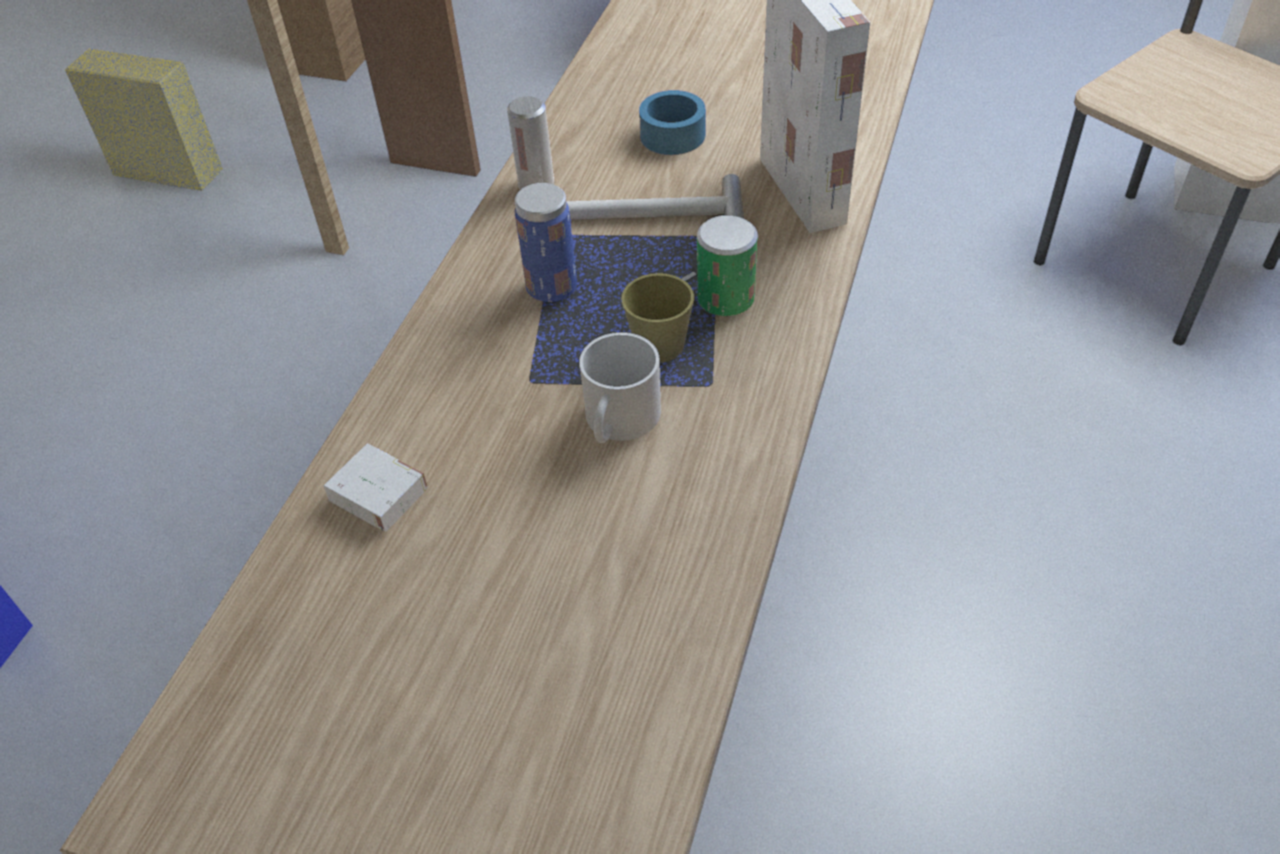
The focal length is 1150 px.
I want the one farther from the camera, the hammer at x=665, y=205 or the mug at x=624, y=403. the hammer
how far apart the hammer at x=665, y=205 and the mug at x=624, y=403 0.42 meters
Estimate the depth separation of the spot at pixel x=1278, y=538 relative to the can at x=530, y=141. 0.65 meters
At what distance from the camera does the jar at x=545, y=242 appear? 1.43 meters
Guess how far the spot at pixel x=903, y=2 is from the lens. 1.99 meters
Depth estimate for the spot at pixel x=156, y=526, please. 2.37 meters
